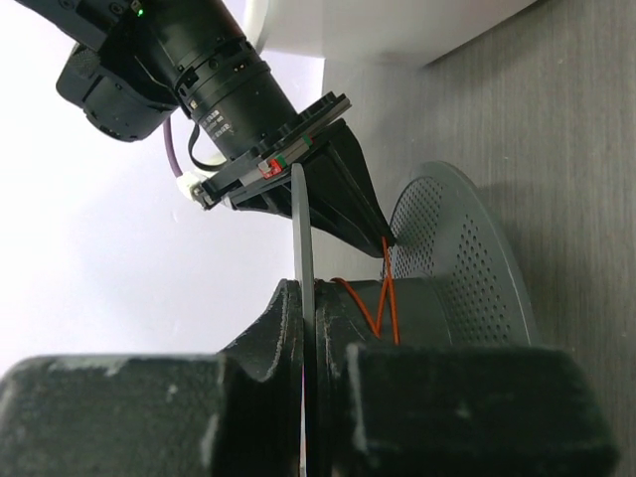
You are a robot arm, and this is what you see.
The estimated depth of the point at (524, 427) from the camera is 3.0 cm.
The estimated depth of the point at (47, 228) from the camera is 56.7 cm.
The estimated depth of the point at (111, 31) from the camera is 20.7 cm.
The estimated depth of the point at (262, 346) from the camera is 8.5 cm.
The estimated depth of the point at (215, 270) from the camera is 62.9 cm.
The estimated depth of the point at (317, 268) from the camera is 56.0 cm.
